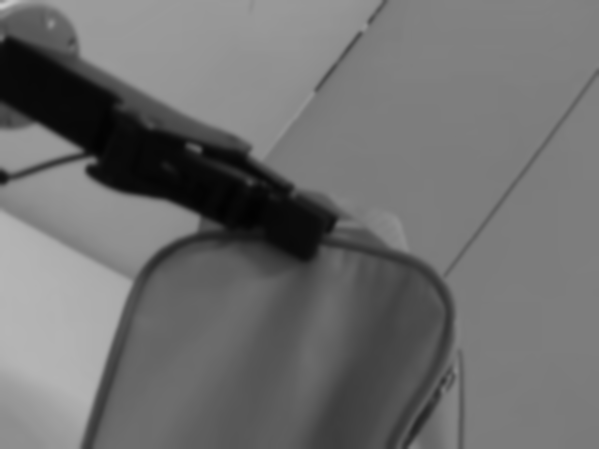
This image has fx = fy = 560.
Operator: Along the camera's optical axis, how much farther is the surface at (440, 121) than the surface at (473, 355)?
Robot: About 0.173 m.
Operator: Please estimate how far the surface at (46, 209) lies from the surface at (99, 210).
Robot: About 0.071 m.
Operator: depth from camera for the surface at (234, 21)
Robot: About 0.825 m.
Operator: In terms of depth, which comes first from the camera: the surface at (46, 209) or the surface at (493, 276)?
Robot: The surface at (493, 276).
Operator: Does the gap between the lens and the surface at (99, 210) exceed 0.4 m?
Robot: Yes.
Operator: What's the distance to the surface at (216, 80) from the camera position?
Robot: About 0.845 m.
